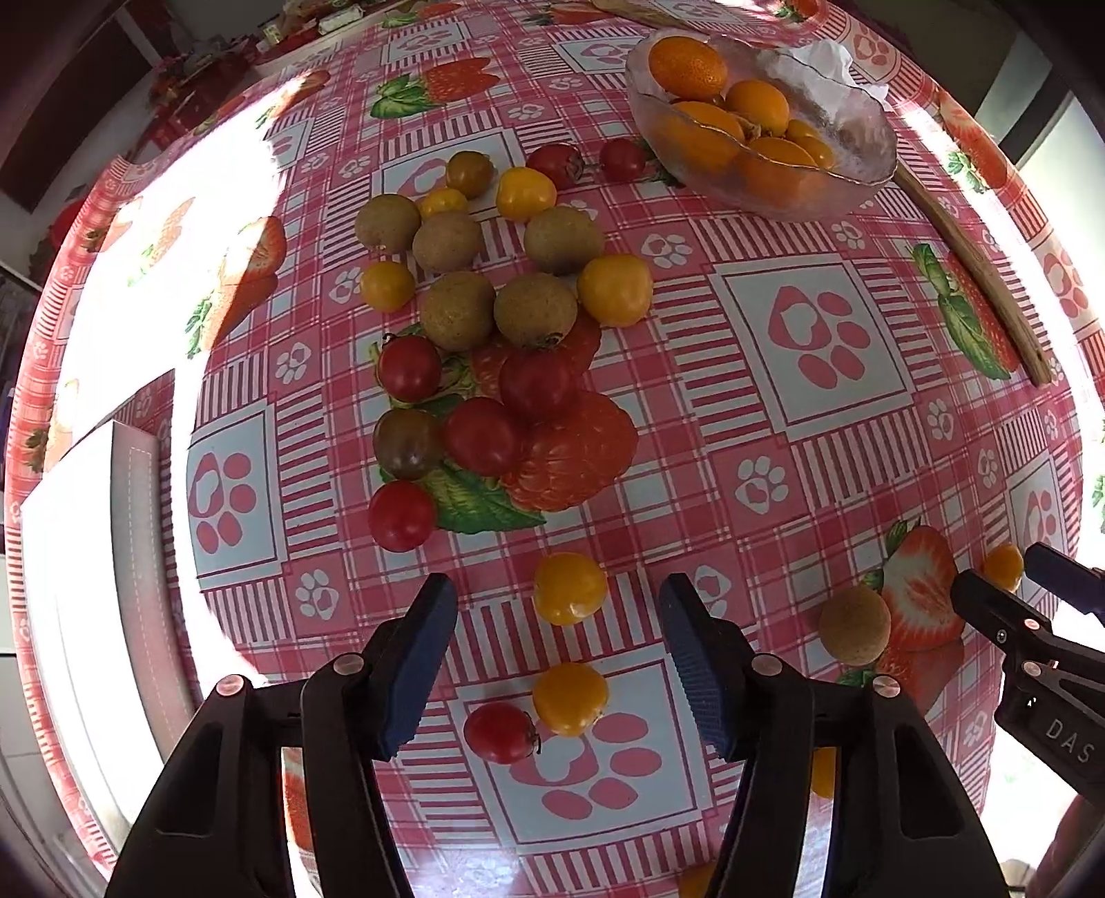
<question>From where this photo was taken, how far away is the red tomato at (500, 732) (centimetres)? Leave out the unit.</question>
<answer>10.4</answer>
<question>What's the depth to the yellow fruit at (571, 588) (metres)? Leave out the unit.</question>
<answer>0.110</answer>
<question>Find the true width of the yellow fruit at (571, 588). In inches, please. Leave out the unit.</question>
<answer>0.8</answer>
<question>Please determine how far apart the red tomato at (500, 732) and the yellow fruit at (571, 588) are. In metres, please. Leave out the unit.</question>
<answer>0.048</answer>
